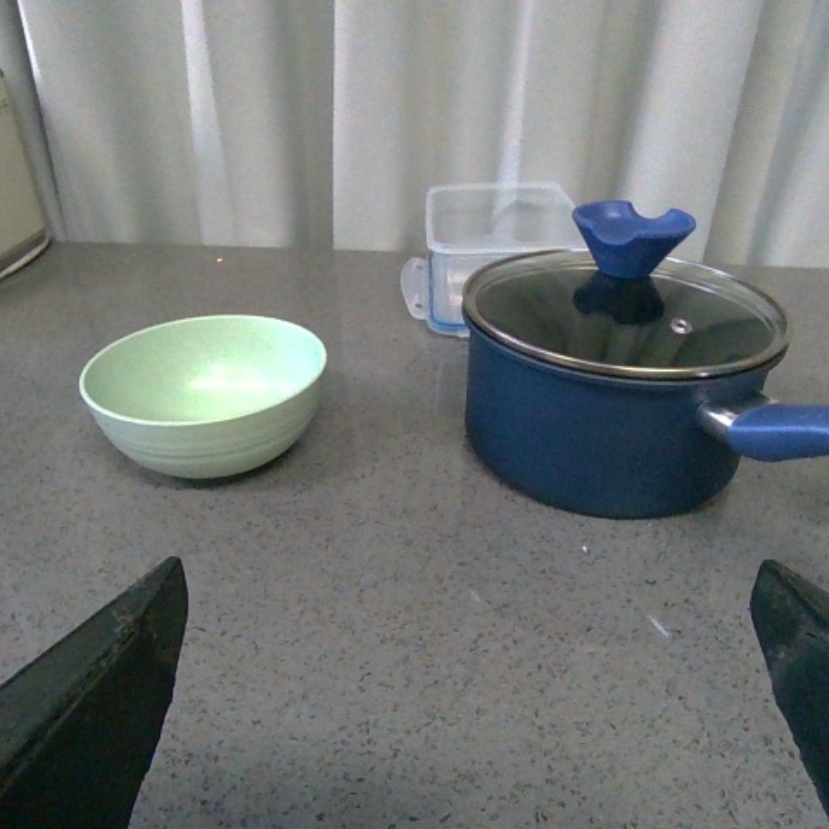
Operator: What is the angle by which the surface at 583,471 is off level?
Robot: Roughly 85°
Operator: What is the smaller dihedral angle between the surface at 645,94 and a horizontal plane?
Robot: Roughly 88°
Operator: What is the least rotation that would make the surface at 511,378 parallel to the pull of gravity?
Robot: Roughly 5°
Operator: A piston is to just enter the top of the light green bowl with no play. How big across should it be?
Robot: Roughly 11.8 centimetres
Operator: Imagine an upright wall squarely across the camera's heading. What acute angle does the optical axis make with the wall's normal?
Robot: Roughly 30°
